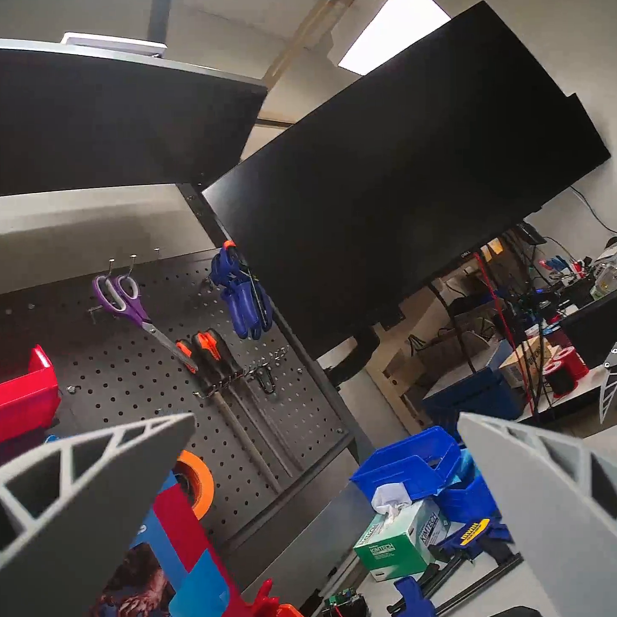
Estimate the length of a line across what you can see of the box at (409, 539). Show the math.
True size ≈ 16.2 cm
Edges: (358, 556), (447, 527)
Size in pixels = √((447 − 358)² + (556 − 527)²) = 94 px
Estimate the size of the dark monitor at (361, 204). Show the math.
True size ≈ 60.0 cm
Edges: (258, 276), (547, 75)
Size in pixels = √((547 − 258)² + (276 − 75)²) = 352 px
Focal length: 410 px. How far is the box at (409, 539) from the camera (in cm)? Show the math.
Distance from the camera = focal length × true size ÷ size in pixels = 410 × 16.2 ÷ 94 = 70.7 cm
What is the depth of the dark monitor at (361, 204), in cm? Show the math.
Distance from the camera = focal length × true size ÷ size in pixels = 410 × 60.0 ÷ 352 = 69.9 cm
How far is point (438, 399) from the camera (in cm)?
102.4
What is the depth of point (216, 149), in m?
0.904
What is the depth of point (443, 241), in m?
0.664
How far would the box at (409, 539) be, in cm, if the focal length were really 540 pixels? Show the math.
Distance from the camera = focal length × true size ÷ size in pixels = 540 × 16.2 ÷ 94 = 93.1 cm
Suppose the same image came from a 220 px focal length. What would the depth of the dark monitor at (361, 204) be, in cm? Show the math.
Distance from the camera = focal length × true size ÷ size in pixels = 220 × 60.0 ÷ 352 = 37.5 cm
